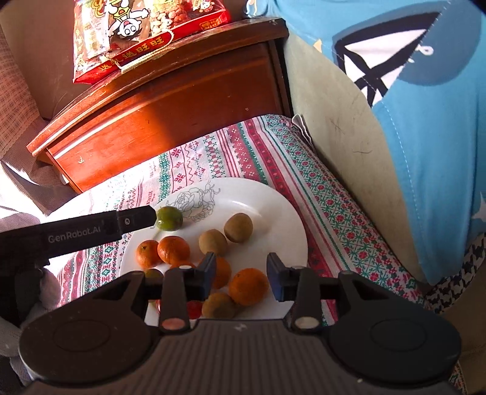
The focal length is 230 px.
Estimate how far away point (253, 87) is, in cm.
31.4
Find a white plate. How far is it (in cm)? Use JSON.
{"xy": [206, 204], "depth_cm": 27.1}
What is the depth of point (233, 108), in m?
0.336
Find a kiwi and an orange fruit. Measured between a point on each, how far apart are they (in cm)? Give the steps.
Kiwi: pixel (238, 228), depth ≈ 21.2 cm
Orange fruit: pixel (248, 286), depth ≈ 16.6 cm
Gap across the image ≈ 4.1 cm
Depth gap = 21.2 − 16.6 = 4.6 cm
Total distance = √(gap across the image² + depth gap²) = √(4.1² + 4.6²) = 6.2 cm
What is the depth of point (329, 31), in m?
0.137
